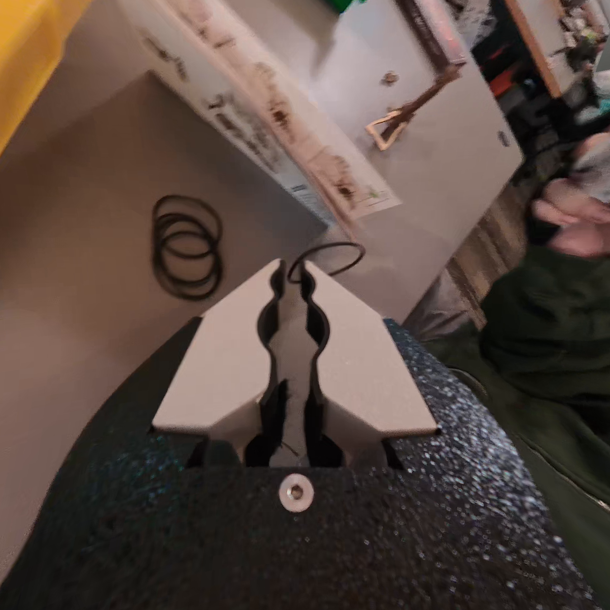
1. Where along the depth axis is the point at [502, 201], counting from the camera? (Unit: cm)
242.1cm
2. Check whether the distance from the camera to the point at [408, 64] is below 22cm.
nope
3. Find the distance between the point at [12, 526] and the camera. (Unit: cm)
11.0cm
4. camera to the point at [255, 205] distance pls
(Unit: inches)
8.0in
